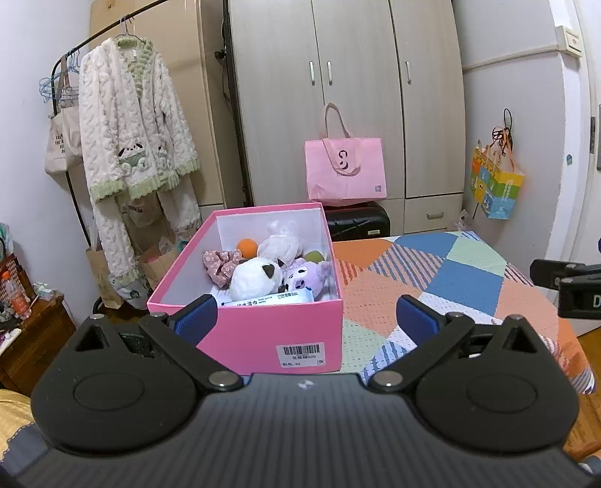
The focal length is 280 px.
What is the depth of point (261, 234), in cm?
53.0
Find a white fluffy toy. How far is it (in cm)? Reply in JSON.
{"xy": [253, 279], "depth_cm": 37.7}
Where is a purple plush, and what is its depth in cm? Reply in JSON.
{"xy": [306, 276], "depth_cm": 40.0}
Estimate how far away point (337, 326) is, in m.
0.262
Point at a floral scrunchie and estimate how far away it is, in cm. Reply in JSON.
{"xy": [222, 265], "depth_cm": 45.0}
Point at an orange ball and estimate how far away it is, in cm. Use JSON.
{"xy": [247, 247], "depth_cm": 50.8}
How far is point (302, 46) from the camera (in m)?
0.991
